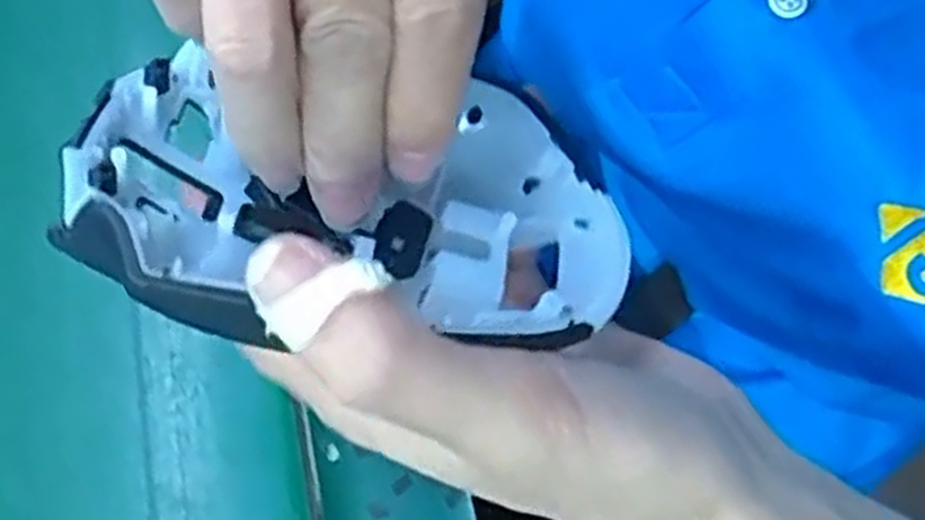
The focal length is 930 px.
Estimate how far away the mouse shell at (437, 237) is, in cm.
20.0
